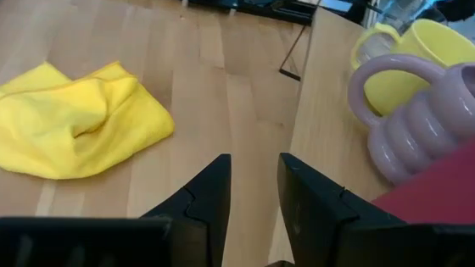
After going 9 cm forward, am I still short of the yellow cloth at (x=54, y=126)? yes
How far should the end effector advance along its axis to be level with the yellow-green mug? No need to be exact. approx. 17 cm
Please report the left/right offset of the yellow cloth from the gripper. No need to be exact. 21 cm to the left
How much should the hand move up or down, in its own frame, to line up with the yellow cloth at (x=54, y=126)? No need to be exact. 6 cm down
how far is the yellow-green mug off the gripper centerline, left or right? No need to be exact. 16 cm to the right
